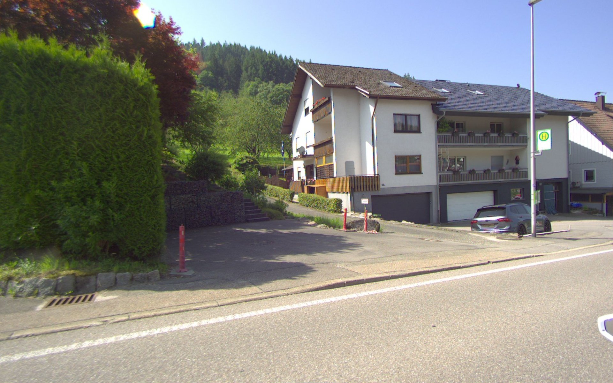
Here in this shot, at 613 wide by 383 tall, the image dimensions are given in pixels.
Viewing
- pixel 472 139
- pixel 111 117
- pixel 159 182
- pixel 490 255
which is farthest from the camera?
pixel 472 139

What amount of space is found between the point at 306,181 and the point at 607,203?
1186 inches

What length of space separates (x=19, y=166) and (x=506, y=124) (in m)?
31.3

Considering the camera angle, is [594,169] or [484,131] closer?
[484,131]

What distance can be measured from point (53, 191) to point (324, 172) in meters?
19.8

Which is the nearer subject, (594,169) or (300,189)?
(300,189)

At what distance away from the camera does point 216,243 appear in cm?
821

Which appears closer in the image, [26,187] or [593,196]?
[26,187]

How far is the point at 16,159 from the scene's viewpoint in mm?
4733

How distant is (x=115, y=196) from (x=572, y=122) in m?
42.9

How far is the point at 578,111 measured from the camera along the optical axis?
2803cm

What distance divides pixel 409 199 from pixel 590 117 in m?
25.5

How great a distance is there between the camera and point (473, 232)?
11.9 m

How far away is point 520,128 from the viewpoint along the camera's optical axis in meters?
25.9

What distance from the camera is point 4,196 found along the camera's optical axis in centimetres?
473

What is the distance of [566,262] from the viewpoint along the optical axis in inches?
278

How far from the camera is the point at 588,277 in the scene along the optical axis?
229 inches

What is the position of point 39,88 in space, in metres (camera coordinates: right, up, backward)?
(-4.12, 1.55, -4.80)

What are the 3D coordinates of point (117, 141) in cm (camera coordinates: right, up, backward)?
(-330, 86, -541)

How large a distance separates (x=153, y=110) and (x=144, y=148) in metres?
0.77

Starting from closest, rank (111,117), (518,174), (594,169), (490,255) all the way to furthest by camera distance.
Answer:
(111,117) < (490,255) < (518,174) < (594,169)

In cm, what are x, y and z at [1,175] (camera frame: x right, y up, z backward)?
(-460, 26, -471)

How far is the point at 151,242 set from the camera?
5746 millimetres
